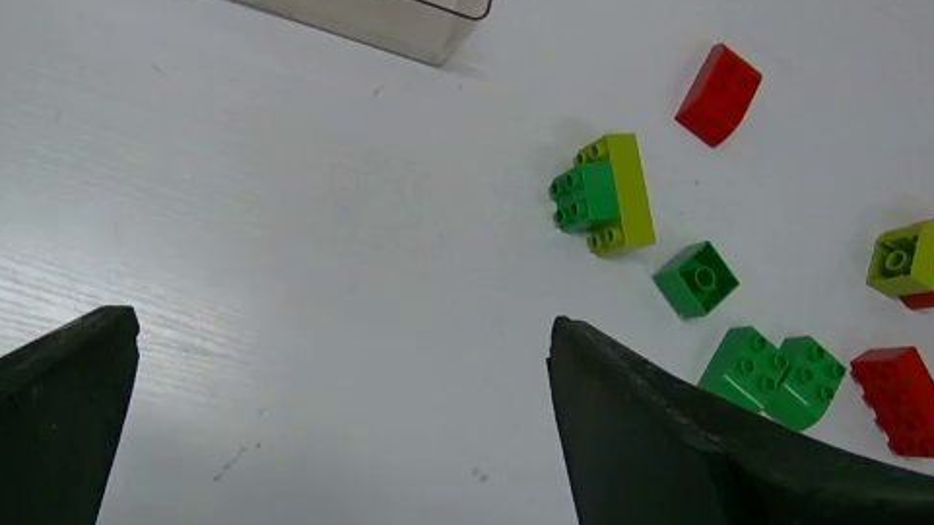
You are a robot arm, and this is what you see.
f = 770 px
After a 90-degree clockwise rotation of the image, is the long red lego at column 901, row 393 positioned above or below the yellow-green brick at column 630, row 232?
below
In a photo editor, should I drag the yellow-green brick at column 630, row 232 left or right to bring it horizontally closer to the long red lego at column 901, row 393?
right
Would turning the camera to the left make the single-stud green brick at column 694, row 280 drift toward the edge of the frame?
yes
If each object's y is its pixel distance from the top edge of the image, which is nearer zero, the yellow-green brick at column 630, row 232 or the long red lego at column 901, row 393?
the yellow-green brick
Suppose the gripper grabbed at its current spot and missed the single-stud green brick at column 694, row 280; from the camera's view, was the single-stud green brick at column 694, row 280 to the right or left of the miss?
right
